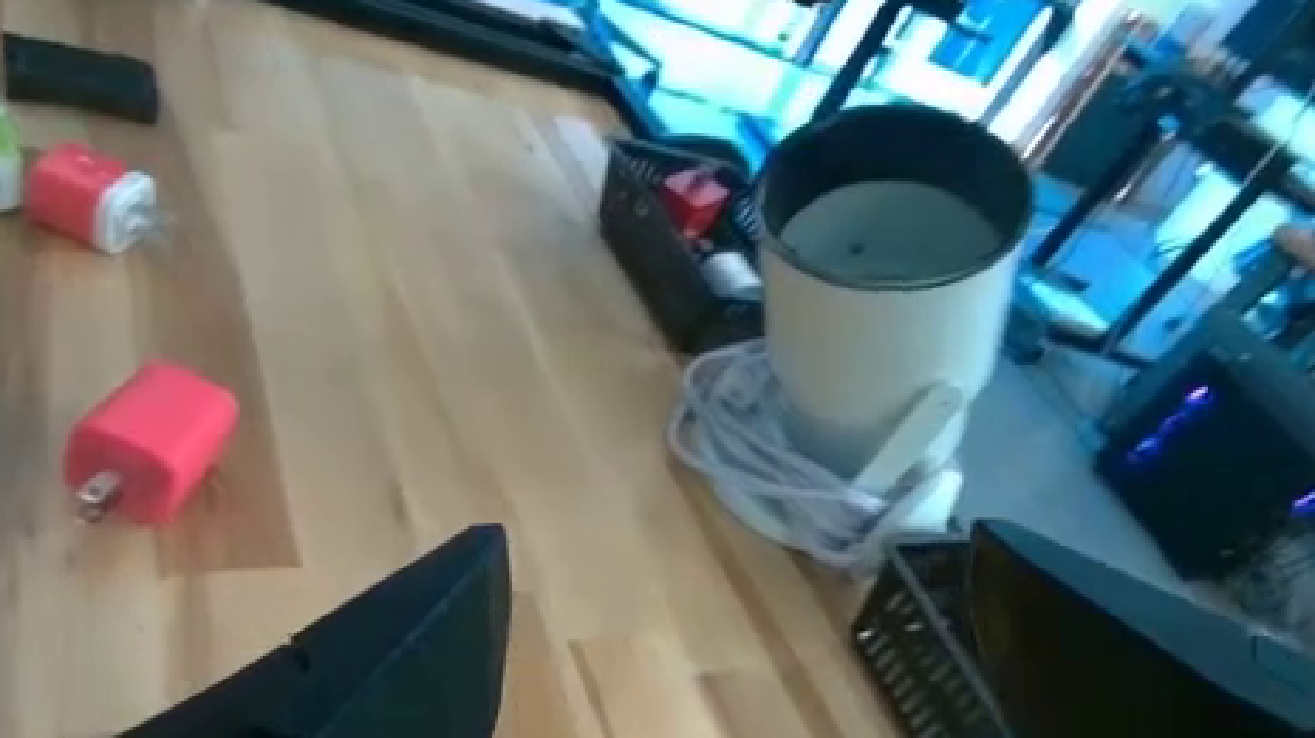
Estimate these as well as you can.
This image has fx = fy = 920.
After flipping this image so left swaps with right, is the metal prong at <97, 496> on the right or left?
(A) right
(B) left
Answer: (A) right
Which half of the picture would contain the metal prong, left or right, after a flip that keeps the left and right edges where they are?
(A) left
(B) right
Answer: (A) left
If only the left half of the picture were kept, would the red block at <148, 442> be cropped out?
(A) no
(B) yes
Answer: (A) no
